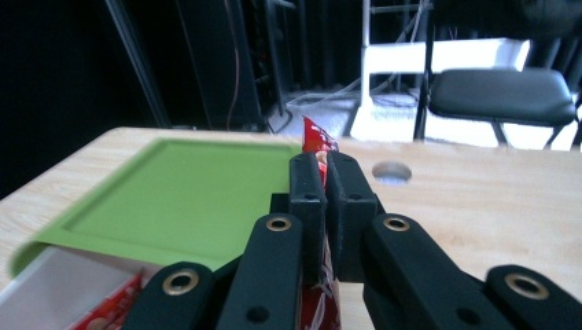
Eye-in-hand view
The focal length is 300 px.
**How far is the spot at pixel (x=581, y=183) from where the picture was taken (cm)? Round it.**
33 cm

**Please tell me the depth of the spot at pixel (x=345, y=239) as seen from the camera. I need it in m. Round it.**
0.08 m

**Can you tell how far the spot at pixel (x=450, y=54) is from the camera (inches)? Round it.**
55 in

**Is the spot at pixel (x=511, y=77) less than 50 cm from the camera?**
no

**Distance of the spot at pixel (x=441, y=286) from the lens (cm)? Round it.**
5 cm

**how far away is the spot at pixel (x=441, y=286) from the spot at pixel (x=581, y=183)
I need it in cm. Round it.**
41 cm

